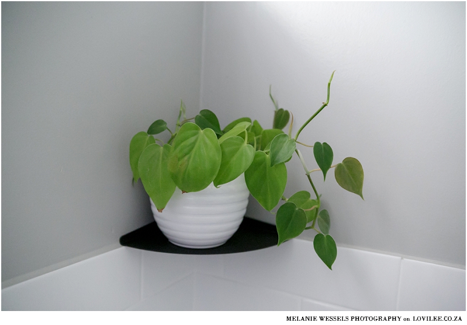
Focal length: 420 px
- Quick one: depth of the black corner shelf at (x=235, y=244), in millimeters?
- 726 millimeters
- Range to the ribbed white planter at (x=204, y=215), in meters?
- 0.648 meters
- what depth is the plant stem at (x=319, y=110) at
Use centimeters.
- 58.6 centimeters
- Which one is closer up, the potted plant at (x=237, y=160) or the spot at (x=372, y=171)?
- The potted plant at (x=237, y=160)
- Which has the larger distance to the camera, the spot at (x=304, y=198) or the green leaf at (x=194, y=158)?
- The spot at (x=304, y=198)
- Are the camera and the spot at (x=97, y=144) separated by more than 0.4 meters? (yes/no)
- Yes
